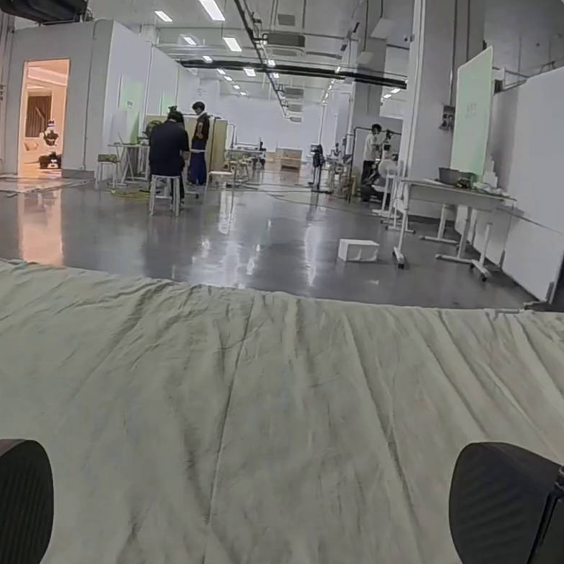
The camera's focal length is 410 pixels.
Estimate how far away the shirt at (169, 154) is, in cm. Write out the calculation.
True size ~ 59.7 cm
Edge pixels: (169, 120), (169, 175)
Apparent size = 175 - 120 = 55 px
Depth = focal length * true size / apparent size = 410 * 59.7 / 55 = 445.0 cm
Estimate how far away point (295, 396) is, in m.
0.579
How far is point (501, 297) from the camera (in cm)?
267.9
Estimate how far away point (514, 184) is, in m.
3.101
